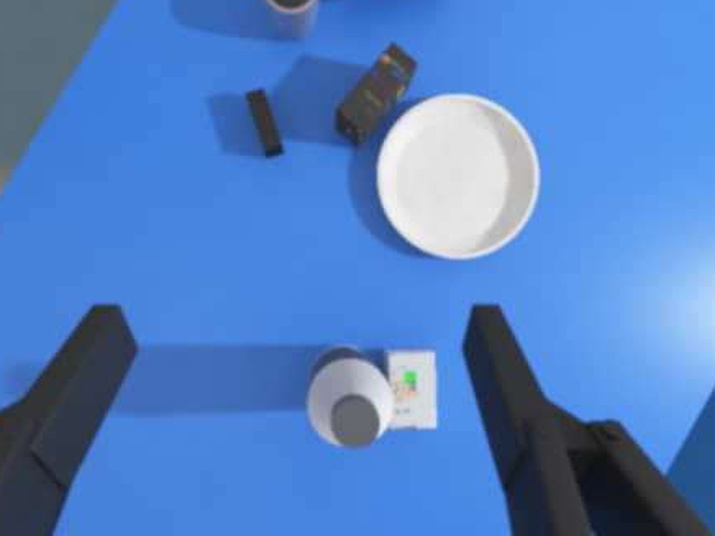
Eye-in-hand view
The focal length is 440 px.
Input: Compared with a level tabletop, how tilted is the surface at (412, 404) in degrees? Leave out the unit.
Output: 0
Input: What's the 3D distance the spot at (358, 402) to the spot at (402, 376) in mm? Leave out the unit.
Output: 135
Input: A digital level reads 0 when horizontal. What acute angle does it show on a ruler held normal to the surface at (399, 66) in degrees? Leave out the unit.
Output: 89
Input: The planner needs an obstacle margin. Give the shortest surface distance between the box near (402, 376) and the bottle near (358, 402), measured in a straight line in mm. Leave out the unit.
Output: 9
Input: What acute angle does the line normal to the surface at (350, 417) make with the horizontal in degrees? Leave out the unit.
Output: 90
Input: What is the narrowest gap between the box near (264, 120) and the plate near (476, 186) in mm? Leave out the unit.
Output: 88
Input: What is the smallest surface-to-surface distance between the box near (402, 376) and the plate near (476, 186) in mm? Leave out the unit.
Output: 87
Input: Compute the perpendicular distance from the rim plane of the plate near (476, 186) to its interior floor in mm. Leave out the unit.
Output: 14
